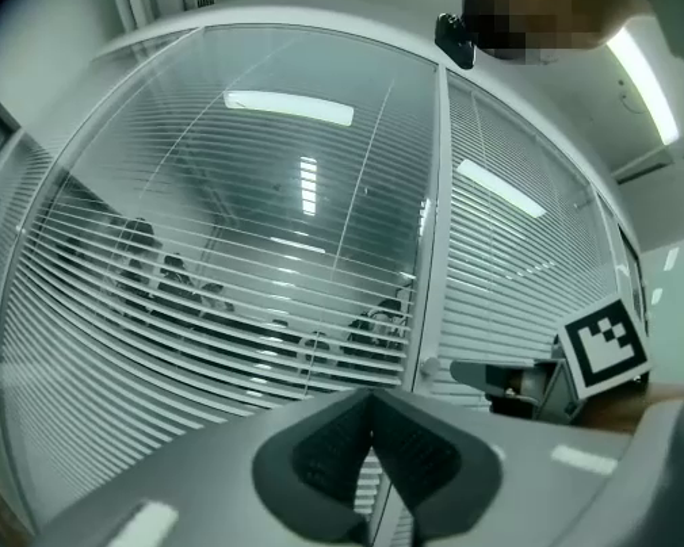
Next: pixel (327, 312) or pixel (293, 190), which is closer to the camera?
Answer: pixel (327, 312)
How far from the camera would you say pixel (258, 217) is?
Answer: 34.6 cm
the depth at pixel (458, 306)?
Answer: 33.7 cm
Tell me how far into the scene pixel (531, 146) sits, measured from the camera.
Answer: 57.6 cm
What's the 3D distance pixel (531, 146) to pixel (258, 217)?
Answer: 105.3 cm
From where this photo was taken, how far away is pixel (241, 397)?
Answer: 26.3 cm
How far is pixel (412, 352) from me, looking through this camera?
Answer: 30.0 cm
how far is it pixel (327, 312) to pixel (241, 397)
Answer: 18.4 cm
